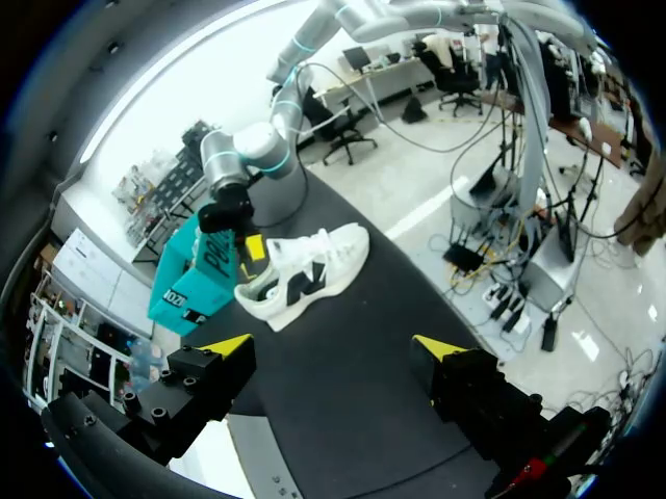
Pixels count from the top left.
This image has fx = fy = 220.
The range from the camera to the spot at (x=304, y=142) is 3.11 meters.
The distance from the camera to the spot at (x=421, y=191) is 1.57 meters.
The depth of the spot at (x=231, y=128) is 2.48 meters.
